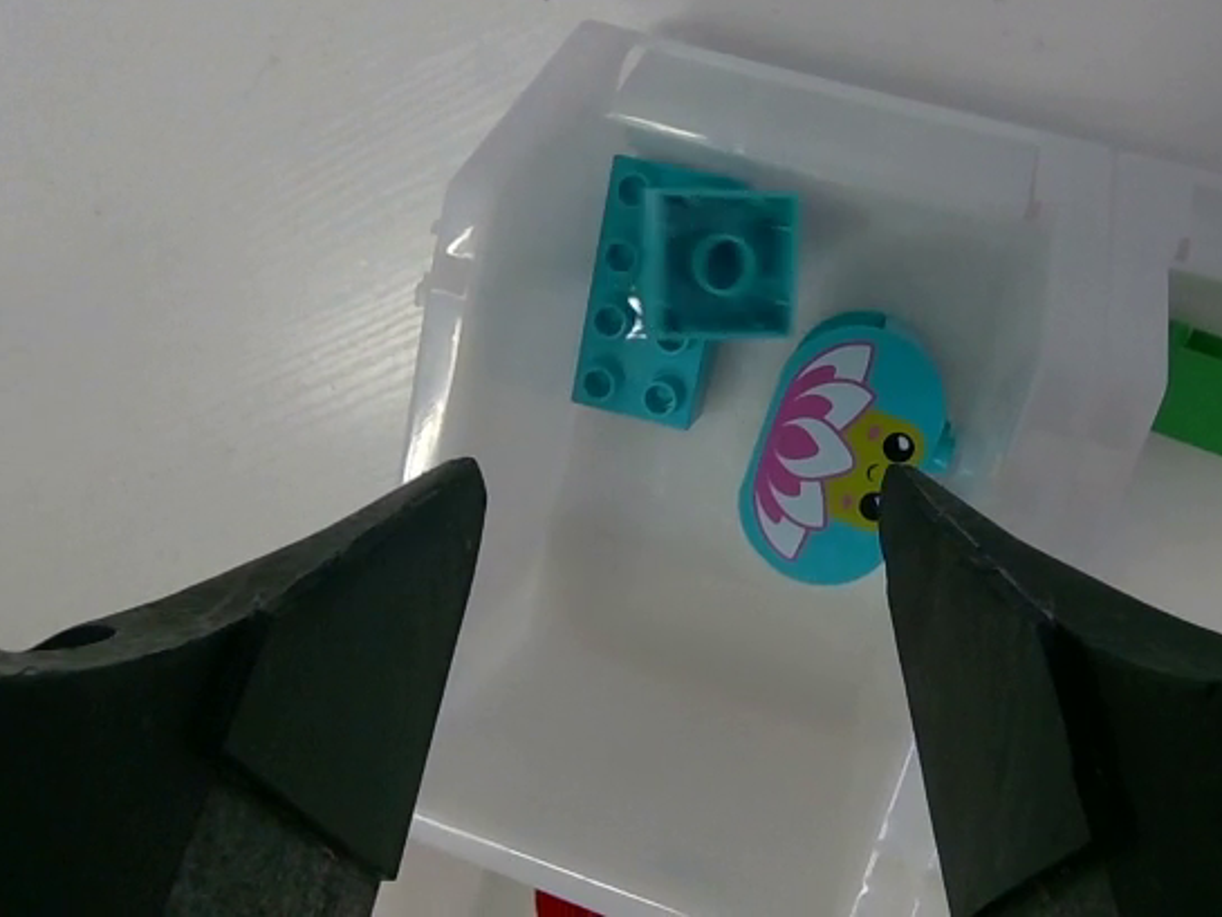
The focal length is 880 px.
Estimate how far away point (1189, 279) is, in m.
0.181
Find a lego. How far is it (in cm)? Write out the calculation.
Position in the image: (718, 245)
Opposite edges: (643, 261), (793, 266)
Apparent size = sqrt((793 - 643)^2 + (266 - 261)^2) = 150 px
True size: about 3.4 cm
Distance from the camera = focal length * true size / apparent size = 880 * 3.4 / 150 = 19.9 cm
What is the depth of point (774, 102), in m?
0.189
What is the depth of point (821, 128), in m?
0.186
